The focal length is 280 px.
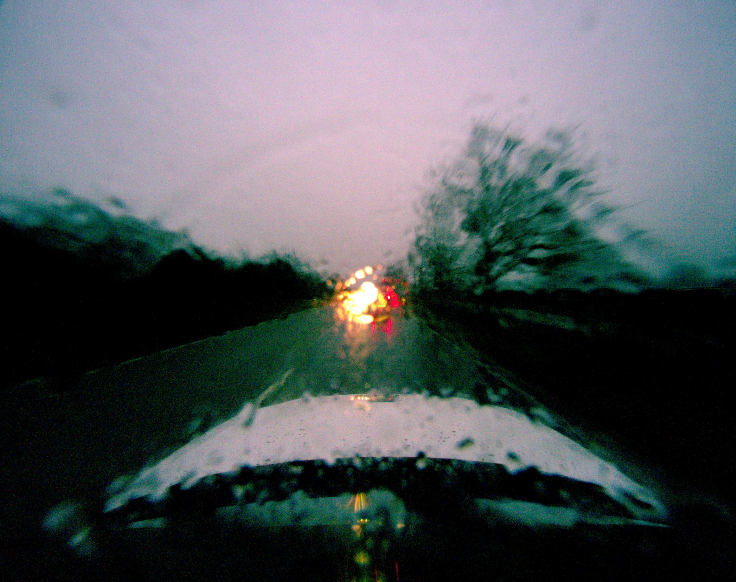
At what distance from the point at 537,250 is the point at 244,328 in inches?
552

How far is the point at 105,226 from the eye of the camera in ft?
37.7

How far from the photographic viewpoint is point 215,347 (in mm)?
7700

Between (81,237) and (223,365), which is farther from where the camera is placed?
(81,237)

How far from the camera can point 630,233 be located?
31.2 ft

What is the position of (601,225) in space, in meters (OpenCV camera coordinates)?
(9.47, -2.61, 11.42)

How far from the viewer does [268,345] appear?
25.4 ft

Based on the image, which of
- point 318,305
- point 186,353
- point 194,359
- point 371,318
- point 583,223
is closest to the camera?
point 194,359

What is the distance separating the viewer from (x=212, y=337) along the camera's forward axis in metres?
9.35

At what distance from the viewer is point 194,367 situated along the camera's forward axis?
5796 millimetres

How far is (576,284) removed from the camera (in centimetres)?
963

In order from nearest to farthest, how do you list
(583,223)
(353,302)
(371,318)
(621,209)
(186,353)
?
1. (186,353)
2. (621,209)
3. (583,223)
4. (371,318)
5. (353,302)

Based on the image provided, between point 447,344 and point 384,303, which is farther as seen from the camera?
point 384,303

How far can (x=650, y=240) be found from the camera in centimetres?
932

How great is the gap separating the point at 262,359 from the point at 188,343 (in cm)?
333

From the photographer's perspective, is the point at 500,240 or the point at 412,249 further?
the point at 412,249

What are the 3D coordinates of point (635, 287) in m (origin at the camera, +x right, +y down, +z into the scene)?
(6.38, -0.04, 6.68)

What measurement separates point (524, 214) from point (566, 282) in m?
3.23

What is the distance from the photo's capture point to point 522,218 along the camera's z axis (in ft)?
35.5

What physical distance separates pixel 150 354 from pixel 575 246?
13230 mm

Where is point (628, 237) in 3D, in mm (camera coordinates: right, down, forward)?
(9236, -1844, 9958)

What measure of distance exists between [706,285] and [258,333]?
39.0 ft

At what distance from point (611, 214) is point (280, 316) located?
655 inches
